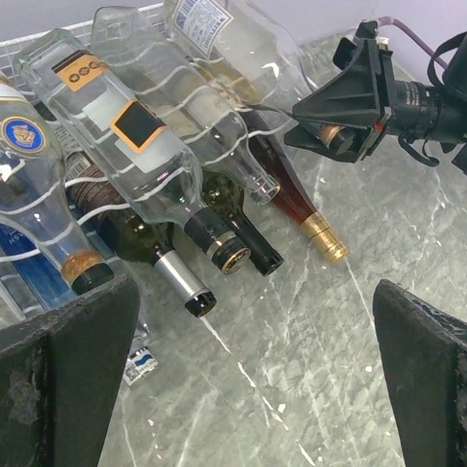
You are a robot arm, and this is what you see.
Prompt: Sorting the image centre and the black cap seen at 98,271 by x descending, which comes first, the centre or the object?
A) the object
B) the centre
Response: B

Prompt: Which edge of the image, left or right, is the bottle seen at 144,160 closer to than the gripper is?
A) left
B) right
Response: A

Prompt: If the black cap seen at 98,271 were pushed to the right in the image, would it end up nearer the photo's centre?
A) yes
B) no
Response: A

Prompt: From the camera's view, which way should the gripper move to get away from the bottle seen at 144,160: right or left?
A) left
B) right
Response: B

